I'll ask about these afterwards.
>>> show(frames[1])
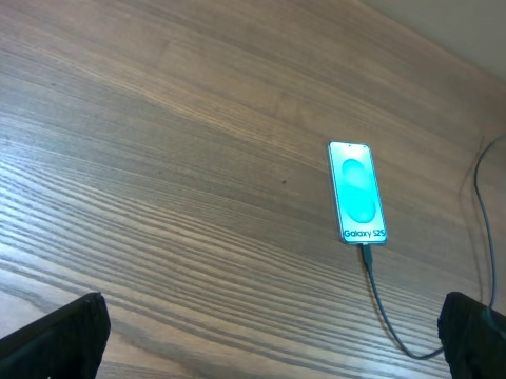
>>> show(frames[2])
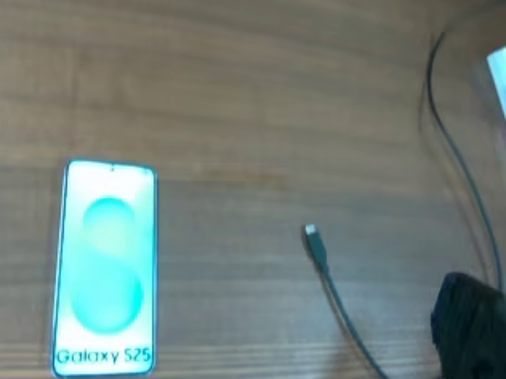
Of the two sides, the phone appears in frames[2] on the left.
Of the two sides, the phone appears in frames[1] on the right.
